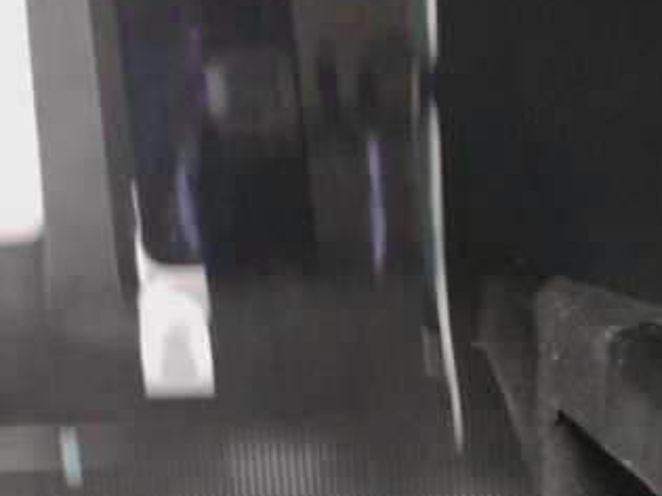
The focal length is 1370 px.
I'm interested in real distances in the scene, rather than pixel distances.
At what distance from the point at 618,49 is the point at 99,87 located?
3.07 inches

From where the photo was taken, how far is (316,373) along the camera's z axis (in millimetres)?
120

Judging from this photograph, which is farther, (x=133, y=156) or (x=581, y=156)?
(x=581, y=156)

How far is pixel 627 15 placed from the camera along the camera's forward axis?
172 mm

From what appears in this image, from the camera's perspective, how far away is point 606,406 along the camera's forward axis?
135 mm

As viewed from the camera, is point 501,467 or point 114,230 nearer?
point 114,230

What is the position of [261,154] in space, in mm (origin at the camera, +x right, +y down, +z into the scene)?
(-6, -8, 119)

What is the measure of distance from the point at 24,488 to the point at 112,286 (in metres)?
0.065

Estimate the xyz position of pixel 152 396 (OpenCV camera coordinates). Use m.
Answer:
(-0.016, 0.013, 0.120)

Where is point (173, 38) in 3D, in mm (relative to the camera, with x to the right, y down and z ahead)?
(-14, -18, 118)

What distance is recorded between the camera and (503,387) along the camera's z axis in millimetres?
168

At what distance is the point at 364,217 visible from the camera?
0.391 ft

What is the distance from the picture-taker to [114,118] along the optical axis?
0.390 ft

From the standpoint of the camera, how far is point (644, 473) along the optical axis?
12.8cm

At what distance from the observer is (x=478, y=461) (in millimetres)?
174

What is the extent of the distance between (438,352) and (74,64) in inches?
1.60

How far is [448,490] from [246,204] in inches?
2.72

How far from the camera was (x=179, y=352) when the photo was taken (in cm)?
12.0

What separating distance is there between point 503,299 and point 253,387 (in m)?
0.053

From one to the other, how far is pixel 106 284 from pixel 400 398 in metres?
0.028
